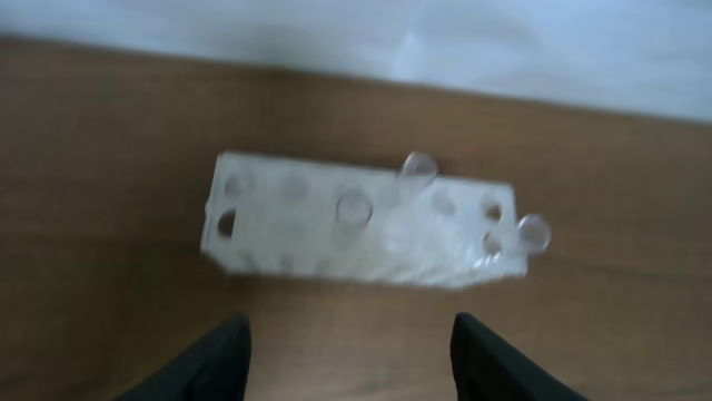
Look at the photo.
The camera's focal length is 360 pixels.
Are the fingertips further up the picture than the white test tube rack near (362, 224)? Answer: No.
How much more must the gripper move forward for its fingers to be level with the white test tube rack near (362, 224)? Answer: Looks like 10.9 centimetres.
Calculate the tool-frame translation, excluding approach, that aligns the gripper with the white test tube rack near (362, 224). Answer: It's 0.4 centimetres to the right and 2.9 centimetres down in the gripper's frame.
